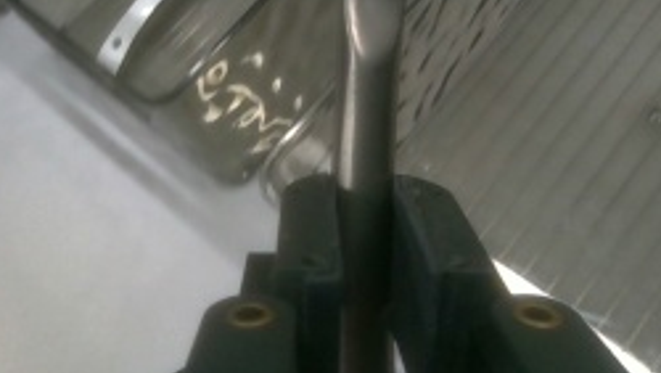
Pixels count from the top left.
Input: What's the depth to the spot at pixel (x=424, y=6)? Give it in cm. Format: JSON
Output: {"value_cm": 19.0}
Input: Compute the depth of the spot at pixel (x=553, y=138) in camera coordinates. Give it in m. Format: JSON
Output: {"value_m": 0.236}
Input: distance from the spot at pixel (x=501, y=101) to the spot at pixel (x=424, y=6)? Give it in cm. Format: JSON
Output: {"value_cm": 7.4}
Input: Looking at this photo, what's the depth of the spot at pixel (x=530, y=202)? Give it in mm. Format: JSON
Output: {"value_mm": 228}
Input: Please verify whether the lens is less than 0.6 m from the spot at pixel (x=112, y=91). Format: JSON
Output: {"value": true}
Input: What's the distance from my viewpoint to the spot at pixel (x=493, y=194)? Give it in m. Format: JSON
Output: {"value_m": 0.231}
